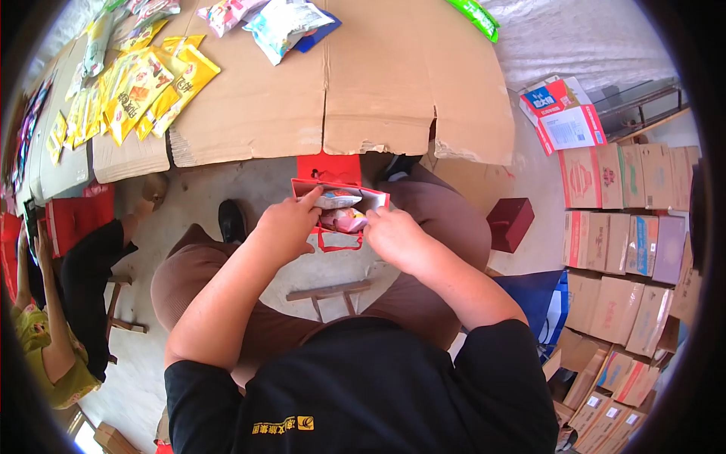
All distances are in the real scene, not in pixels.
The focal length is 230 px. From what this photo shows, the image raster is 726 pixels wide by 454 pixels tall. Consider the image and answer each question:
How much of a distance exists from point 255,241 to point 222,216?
0.529 metres

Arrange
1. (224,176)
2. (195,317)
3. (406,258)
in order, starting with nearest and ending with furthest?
(195,317) < (406,258) < (224,176)

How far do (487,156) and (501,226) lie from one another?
1.675 feet

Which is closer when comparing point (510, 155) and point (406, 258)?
point (406, 258)

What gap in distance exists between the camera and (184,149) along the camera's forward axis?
309 millimetres

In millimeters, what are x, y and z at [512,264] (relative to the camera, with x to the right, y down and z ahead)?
(918, 269, 1096)

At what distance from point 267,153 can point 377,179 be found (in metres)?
0.510

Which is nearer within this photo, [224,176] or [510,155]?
[510,155]

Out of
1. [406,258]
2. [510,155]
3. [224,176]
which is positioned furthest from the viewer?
[224,176]

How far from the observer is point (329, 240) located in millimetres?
842

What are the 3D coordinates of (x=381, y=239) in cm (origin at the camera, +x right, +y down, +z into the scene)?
(4.5, 3.4, 36.8)

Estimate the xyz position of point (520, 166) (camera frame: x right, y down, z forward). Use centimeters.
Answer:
(101.5, -31.2, 111.5)

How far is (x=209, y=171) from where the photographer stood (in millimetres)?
714

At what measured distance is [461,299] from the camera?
0.314m

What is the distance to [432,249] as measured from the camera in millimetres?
329

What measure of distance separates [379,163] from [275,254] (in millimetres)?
623

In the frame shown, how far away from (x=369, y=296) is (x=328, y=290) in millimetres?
162

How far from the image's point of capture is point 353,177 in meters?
0.698

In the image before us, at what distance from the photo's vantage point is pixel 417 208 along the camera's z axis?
0.538 metres

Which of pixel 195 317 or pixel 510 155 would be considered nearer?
pixel 195 317

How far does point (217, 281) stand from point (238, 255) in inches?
1.85

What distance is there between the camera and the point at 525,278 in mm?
489

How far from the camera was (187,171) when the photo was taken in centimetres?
69.3
